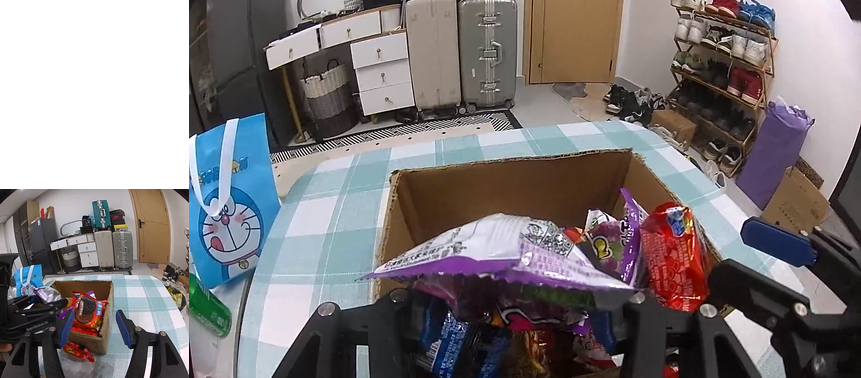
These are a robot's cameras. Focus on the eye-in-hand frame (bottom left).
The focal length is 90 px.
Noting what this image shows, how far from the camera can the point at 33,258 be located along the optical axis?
2.173 metres

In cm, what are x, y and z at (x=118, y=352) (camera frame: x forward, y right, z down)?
(15.7, 5.7, 16.0)

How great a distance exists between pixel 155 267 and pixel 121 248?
3.020ft

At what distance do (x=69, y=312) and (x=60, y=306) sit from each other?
0.216 feet

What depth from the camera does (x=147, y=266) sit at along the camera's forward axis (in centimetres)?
174.3

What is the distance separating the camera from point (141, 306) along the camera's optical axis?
10.69 inches

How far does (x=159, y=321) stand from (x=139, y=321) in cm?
6.8

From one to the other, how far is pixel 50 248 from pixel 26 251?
3.555ft

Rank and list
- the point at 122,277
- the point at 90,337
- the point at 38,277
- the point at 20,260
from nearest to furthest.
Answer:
the point at 90,337
the point at 122,277
the point at 38,277
the point at 20,260

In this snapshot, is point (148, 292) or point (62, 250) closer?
point (148, 292)

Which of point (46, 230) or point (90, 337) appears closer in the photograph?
point (90, 337)

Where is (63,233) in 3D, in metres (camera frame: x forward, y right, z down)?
(1.958, -0.807, -1.306)

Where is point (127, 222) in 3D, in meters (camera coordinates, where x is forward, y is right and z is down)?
(1.626, 0.766, -1.449)

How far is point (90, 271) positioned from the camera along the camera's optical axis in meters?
1.885

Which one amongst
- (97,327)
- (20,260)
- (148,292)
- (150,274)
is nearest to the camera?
(97,327)

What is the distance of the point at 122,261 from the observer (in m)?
1.592

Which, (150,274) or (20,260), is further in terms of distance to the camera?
(20,260)

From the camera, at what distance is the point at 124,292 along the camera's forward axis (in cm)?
35.7

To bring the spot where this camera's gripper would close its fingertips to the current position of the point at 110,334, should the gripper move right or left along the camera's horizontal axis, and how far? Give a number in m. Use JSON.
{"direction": "right", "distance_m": 0.040}

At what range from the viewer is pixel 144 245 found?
1.807 meters

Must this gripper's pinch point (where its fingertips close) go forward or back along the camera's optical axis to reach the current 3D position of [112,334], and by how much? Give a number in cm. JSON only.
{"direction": "forward", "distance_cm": 7.9}

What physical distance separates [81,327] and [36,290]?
121 mm

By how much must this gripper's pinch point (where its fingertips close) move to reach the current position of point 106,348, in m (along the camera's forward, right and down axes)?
(0.018, 0.022, 0.084)

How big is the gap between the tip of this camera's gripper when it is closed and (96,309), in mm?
19

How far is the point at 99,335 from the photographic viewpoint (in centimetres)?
11.3

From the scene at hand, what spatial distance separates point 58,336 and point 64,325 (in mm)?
15

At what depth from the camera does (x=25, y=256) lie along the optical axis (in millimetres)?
2167
